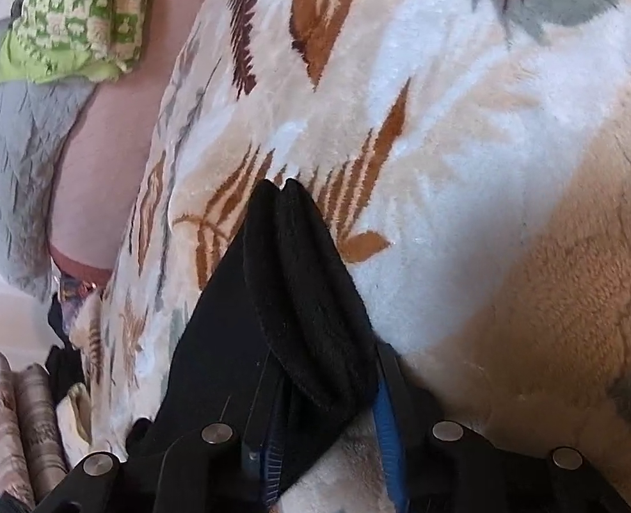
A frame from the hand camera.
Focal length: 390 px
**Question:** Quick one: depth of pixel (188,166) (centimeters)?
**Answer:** 29.4

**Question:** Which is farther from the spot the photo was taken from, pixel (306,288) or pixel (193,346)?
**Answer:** pixel (193,346)

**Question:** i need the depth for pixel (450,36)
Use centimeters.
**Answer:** 10.9

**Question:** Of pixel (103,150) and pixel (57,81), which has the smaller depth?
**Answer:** pixel (57,81)

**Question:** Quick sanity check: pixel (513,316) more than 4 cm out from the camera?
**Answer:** Yes

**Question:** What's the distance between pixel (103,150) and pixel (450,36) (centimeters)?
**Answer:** 66.6

